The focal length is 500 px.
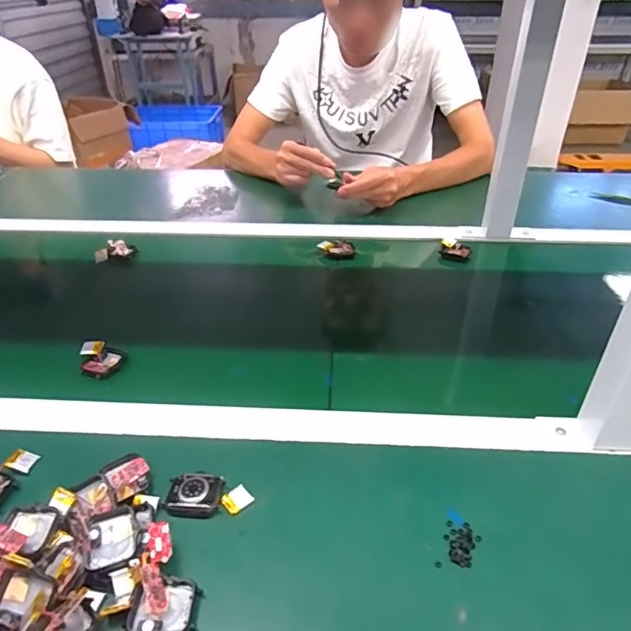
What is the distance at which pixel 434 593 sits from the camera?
1.166 feet

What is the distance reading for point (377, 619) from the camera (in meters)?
0.34

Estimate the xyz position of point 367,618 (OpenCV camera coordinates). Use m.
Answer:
(0.036, 0.209, 0.343)

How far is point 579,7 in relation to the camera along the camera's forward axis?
2.12 metres

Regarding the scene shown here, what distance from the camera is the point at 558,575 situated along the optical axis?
14.52 inches

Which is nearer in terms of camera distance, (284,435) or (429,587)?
(429,587)

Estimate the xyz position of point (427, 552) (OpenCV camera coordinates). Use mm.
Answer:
(86, 181, 380)

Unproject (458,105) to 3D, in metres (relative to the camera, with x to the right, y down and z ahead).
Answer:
(0.290, -0.425, 1.003)

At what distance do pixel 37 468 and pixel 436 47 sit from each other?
3.197ft

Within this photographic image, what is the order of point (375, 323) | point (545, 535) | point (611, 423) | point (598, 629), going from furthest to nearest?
point (375, 323) > point (611, 423) > point (545, 535) > point (598, 629)

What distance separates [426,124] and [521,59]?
0.49m

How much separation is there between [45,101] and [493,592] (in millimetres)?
1299

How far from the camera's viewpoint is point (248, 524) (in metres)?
0.40

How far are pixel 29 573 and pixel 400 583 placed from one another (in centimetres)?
26.5

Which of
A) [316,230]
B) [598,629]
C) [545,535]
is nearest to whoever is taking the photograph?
[598,629]

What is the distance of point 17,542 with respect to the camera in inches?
14.55

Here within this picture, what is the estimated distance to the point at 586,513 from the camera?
415 mm

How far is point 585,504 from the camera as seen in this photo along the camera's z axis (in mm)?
419

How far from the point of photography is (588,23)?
2160 millimetres

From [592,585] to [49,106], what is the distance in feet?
4.41

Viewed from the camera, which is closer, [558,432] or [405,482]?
[405,482]

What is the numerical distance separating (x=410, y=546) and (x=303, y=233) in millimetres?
568
